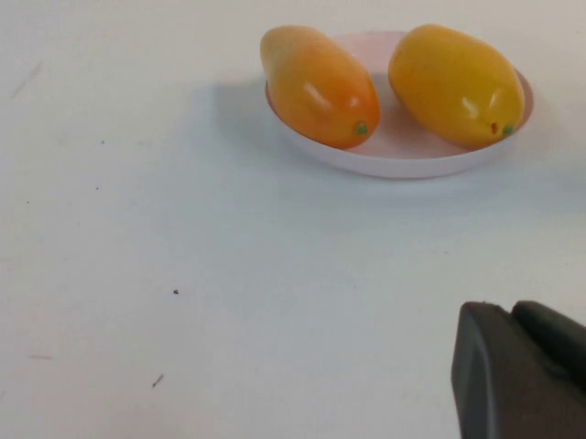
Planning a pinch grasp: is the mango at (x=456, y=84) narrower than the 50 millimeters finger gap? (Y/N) N.
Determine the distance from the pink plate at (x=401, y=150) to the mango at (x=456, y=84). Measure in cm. 5 centimeters.
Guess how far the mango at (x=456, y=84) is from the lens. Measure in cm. 34 centimeters.
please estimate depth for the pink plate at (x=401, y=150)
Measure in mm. 368 millimeters.
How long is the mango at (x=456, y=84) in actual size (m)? 0.10 meters.
